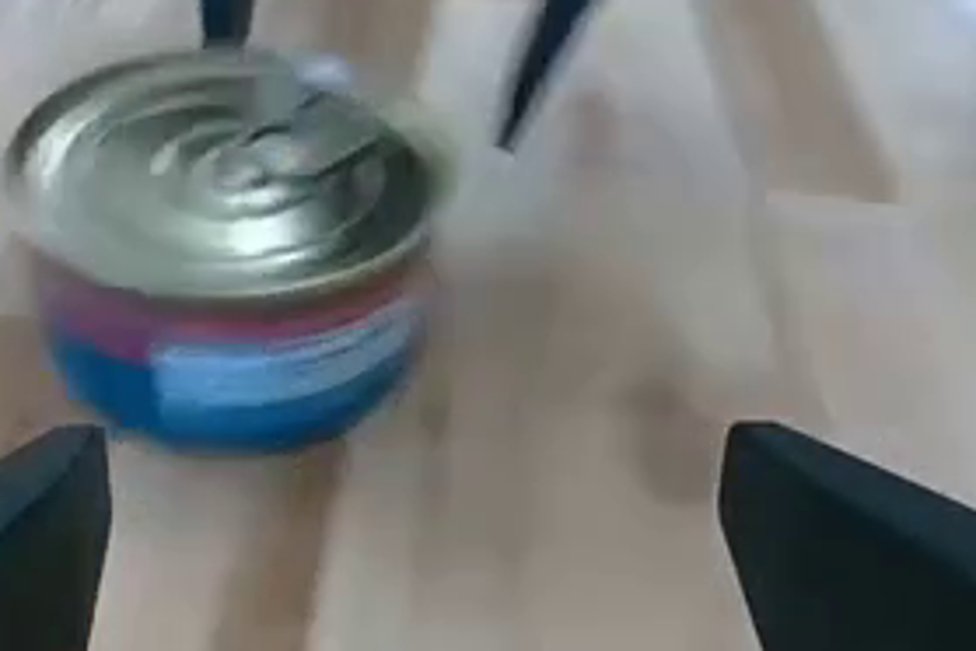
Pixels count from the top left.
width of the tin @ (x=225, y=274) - 0.07 m.
